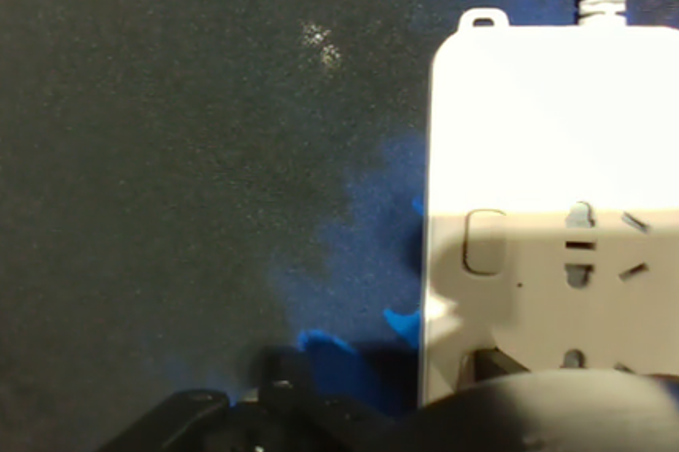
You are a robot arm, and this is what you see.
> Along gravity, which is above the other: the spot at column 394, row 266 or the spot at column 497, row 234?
spot at column 497, row 234
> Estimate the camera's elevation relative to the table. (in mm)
238
